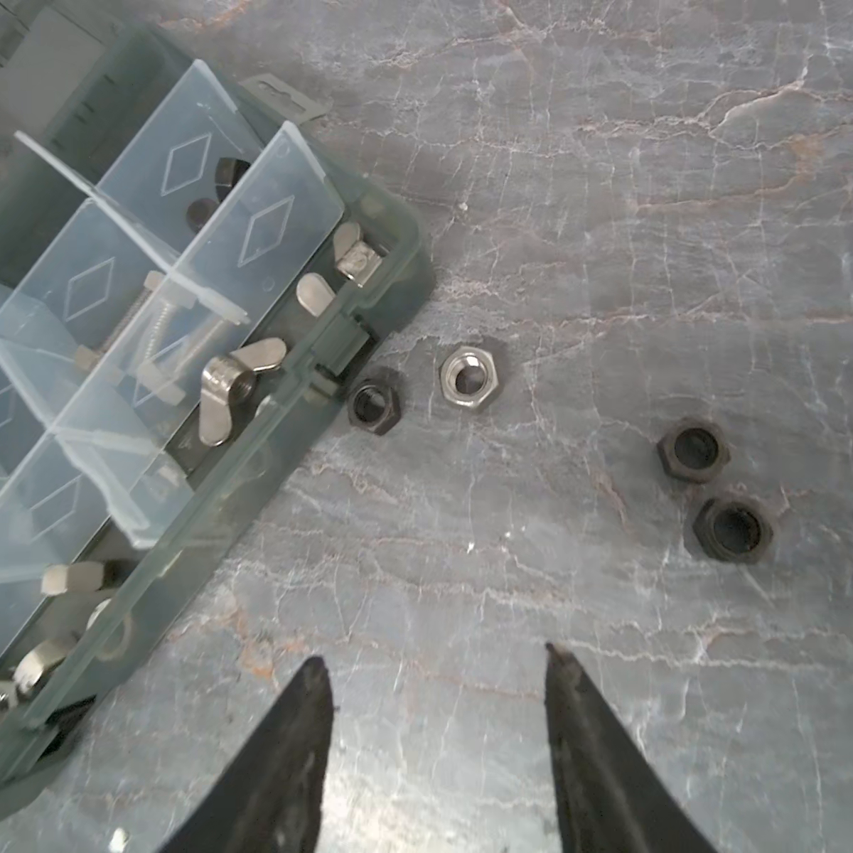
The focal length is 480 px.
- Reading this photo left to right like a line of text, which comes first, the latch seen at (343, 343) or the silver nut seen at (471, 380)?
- The latch.
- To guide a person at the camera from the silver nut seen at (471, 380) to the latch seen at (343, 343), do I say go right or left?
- Left.
